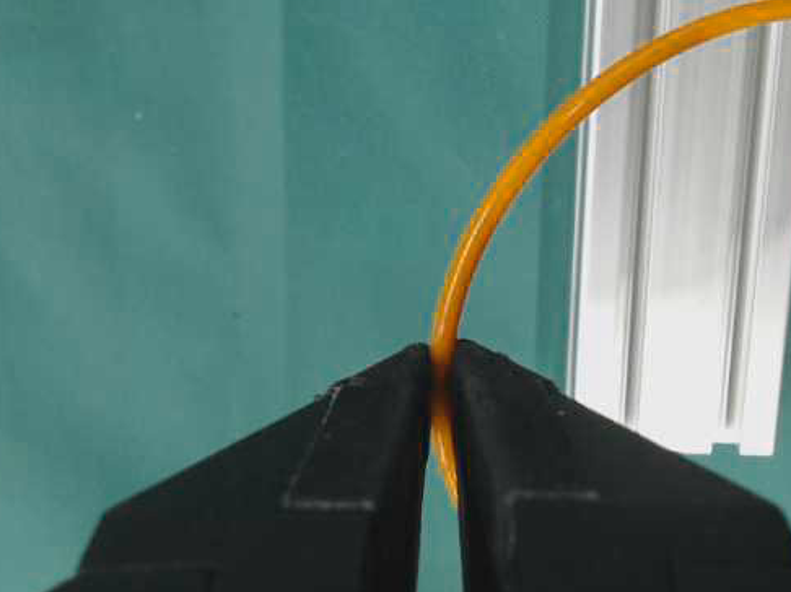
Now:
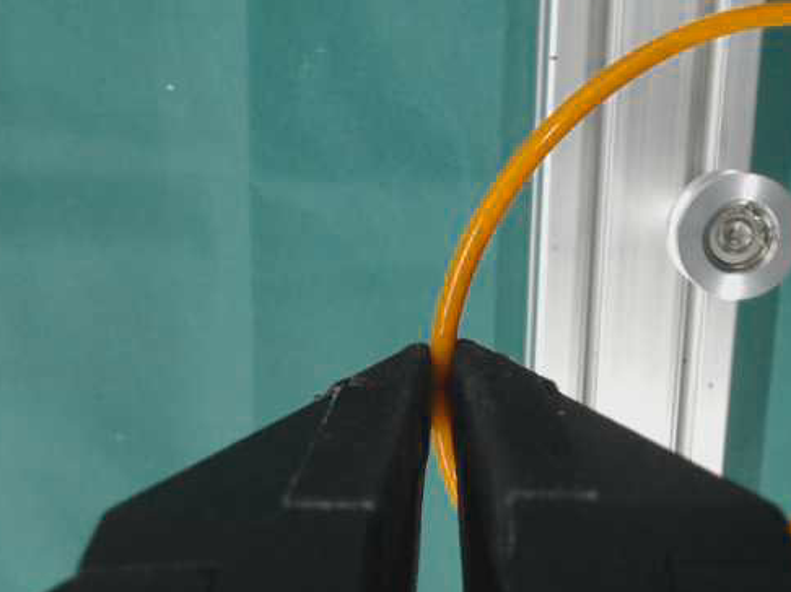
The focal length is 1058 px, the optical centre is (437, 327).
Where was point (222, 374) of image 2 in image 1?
[221, 10]
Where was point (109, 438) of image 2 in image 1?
[96, 87]
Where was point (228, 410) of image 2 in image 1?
[228, 55]
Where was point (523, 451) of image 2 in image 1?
on the gripper
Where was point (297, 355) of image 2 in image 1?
out of view
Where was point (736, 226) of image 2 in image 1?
out of view
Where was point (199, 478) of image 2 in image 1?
on the gripper
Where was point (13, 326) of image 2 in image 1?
out of view
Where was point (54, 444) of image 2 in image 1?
[34, 93]
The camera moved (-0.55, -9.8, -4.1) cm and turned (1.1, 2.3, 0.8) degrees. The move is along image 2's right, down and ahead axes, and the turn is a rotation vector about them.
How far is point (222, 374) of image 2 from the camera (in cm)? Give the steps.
Same point in image 1: (221, 10)
Lens distortion: small
With the camera's turn undone = (221, 10) rotated by (-1.1, -2.3, -0.8) degrees = (173, 33)
Shift in y = 33 − 374 = -341 px
Pixels from centre = 33 − 327 = -294 px
Depth = (focal length × move down − pixels from centre × move ahead) / shift = (1058 × (-9.8) − (-294) × (-4.1)) / (-341) = (-10368.4 − 1205.4) / (-341) = -11573.8 / (-341) = 33.9 cm
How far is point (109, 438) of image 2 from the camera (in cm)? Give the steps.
Same point in image 1: (96, 87)
Lens distortion: small
With the camera's turn undone = (96, 87) rotated by (-1.1, -2.3, -0.8) degrees = (47, 110)
Shift in y = 110 − 438 = -328 px
Pixels from centre = 110 − 327 = -217 px
Depth = (focal length × move down − pixels from centre × move ahead) / shift = (1058 × (-9.8) − (-217) × (-4.1)) / (-328) = (-10368.4 − 889.7) / (-328) = -11258.1 / (-328) = 34.3 cm
